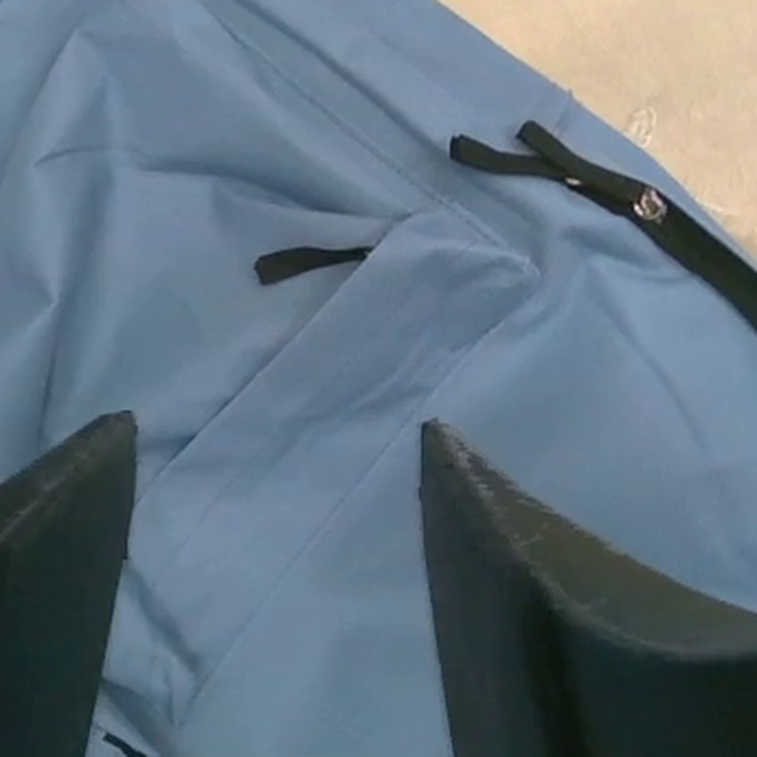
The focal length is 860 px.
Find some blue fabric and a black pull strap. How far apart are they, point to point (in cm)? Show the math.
Blue fabric: pixel (170, 91), depth ≈ 31.2 cm
Black pull strap: pixel (277, 266), depth ≈ 31.3 cm
Gap in the image plane ≈ 7.5 cm
Depth gap = 31.3 − 31.2 = 0.1 cm
Total distance = √(gap in the image plane² + depth gap²) = √(7.5² + 0.1²) = 7.5 cm
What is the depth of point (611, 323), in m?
0.31
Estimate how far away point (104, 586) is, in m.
0.12
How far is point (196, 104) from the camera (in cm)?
31.1
